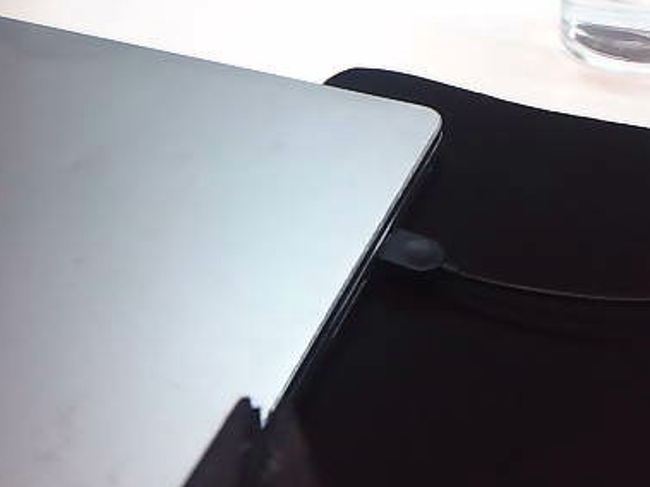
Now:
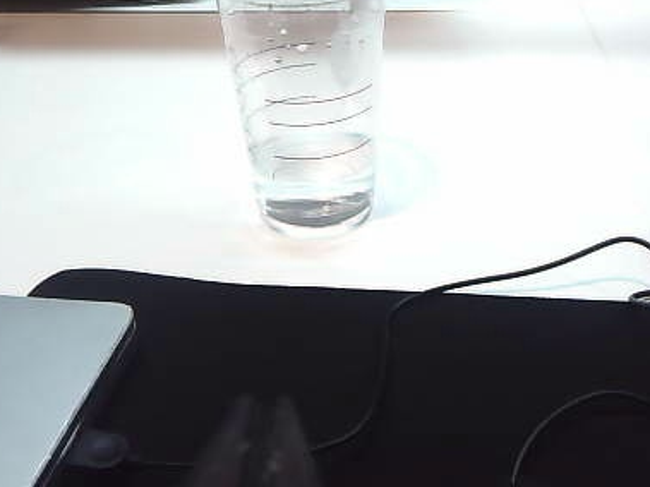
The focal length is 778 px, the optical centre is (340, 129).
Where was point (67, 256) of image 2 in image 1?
[353, 54]
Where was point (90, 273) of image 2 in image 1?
[383, 74]
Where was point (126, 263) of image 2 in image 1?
[418, 70]
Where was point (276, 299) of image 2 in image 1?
[591, 132]
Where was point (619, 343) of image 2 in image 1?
out of view
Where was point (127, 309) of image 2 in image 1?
[435, 115]
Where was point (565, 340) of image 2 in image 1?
out of view
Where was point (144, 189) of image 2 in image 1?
out of view
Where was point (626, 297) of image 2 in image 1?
out of view
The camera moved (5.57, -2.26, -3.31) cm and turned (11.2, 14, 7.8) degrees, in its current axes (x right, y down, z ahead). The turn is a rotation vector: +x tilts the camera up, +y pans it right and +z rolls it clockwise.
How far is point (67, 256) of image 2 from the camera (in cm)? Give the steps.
Match in image 1: (353, 54)
Lens distortion: small
With the camera's turn undone = (353, 54) rotated by (-11.2, -14, -7.8) degrees = (160, 219)
Parallax in x = 160 - 67 = 93 px
Pixels from centre = 160 - 340 = -180 px
Depth = (focal length * move right - pixels from centre * move ahead) / parallax = (778 * 5.57 - (-180) * (-3.31)) / 93 = (4333.46 - 595.8) / 93 = 3737.66 / 93 = 40.2 cm
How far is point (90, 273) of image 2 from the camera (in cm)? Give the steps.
Match in image 1: (383, 74)
Lens distortion: small
With the camera's turn undone = (383, 74) rotated by (-11.2, -14, -7.8) degrees = (193, 235)
Parallax in x = 193 - 90 = 103 px
Pixels from centre = 193 - 340 = -147 px
Depth = (focal length * move right - pixels from centre * move ahead) / parallax = (778 * 5.57 - (-147) * (-3.31)) / 103 = (4333.46 - 486.57) / 103 = 3846.89 / 103 = 37.3 cm
